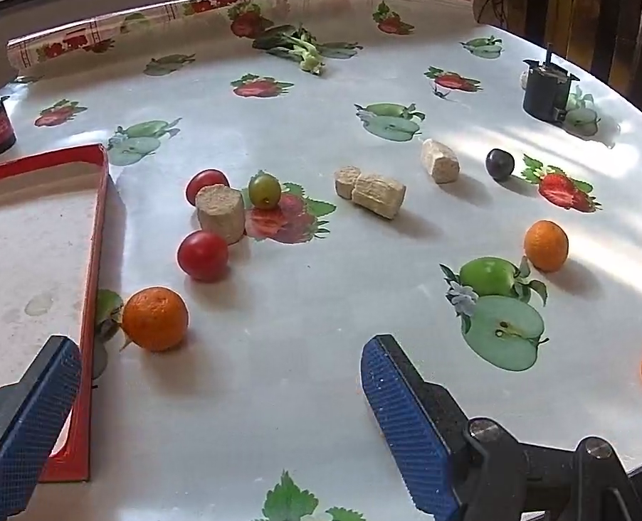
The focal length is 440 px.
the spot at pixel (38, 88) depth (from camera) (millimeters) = 554
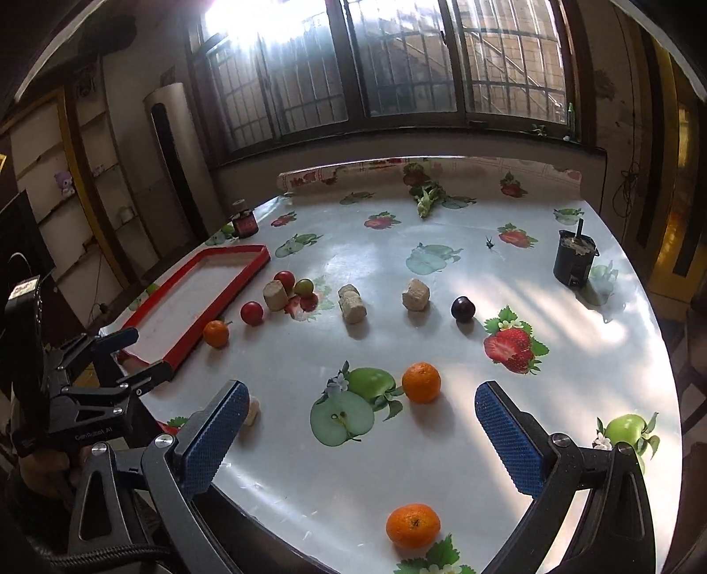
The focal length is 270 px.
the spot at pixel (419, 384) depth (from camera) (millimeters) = 219
